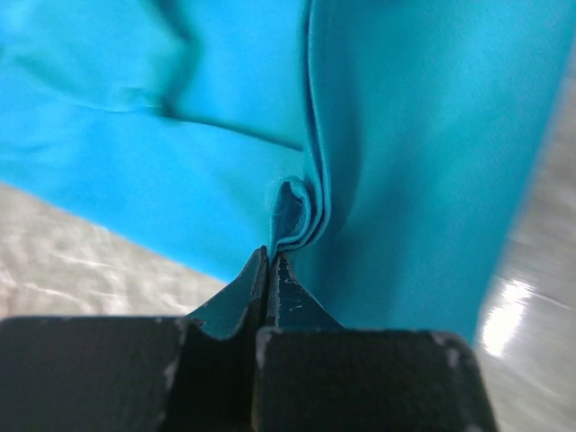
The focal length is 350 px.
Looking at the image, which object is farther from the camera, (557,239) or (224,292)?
(557,239)

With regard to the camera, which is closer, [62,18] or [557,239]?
[557,239]

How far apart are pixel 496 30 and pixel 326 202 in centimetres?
10.9

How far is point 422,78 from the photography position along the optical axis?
0.17 metres

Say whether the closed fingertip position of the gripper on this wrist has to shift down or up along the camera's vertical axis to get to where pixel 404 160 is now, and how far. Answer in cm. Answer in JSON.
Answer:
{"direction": "up", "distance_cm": 4.7}

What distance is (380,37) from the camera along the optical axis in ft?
0.57

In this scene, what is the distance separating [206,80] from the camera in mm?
226

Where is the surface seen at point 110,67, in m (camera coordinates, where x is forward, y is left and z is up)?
(0.250, 0.126, 0.108)

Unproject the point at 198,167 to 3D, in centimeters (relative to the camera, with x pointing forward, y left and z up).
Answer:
(22.8, 5.7, 3.3)

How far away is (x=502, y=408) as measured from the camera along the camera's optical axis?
17.7 cm

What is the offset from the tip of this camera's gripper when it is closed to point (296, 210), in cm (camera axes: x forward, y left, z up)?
(2.4, -1.1, 2.2)

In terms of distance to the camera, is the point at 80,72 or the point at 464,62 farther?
the point at 80,72

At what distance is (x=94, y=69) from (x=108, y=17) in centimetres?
3.7

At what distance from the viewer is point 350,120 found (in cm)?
18.4

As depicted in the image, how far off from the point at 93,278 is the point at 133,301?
44mm

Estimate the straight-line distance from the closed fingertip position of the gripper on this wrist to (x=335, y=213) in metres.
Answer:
0.05

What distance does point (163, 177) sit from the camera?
24.2cm

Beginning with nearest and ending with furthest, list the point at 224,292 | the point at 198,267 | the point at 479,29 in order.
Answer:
the point at 224,292
the point at 479,29
the point at 198,267

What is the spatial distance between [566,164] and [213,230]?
19.2 cm

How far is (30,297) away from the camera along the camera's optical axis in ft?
1.02

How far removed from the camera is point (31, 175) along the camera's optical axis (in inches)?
11.53

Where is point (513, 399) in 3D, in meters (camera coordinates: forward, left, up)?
(0.175, -0.114, -0.091)

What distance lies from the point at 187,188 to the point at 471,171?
16.7 centimetres

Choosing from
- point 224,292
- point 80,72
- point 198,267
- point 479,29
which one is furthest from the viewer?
point 80,72

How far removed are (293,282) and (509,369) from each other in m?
0.14

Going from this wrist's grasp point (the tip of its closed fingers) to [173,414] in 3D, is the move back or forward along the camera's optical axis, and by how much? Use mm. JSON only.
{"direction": "back", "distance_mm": 115}

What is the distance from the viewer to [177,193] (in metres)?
0.24
